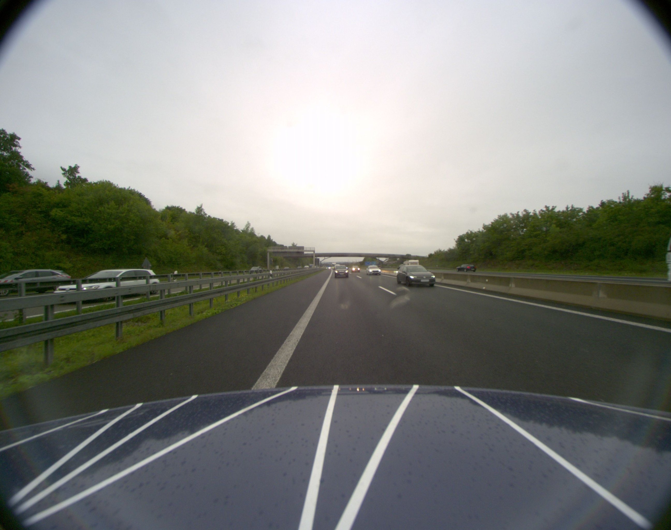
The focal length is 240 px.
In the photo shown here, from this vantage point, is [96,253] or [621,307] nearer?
[621,307]

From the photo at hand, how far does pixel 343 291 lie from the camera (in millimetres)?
15045

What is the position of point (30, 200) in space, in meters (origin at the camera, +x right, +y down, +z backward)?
(-34.33, -7.48, -26.43)

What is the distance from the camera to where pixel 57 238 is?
2732 centimetres

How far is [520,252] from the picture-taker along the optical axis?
136ft

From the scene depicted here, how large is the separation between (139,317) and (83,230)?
35462mm

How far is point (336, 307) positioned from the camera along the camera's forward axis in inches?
371

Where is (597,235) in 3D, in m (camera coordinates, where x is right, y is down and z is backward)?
(32.55, -4.01, -29.38)

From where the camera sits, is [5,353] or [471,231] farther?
[471,231]

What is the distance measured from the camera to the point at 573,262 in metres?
31.4

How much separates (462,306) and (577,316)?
3.02 metres

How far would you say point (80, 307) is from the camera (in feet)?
14.6

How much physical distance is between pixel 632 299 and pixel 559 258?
36.7 metres

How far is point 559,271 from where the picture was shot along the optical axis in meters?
31.2

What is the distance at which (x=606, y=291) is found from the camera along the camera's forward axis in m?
6.95

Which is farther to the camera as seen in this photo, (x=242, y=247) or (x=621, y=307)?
(x=242, y=247)

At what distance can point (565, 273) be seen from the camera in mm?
28454

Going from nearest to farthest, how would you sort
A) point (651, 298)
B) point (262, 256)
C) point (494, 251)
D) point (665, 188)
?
point (651, 298), point (665, 188), point (494, 251), point (262, 256)

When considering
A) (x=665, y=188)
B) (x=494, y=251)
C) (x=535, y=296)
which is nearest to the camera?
(x=535, y=296)

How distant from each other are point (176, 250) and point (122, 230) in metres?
9.27

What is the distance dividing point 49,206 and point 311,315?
1575 inches

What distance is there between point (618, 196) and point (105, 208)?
62369 millimetres

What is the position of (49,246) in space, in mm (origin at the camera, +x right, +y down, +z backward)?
(-28775, -2140, -23590)
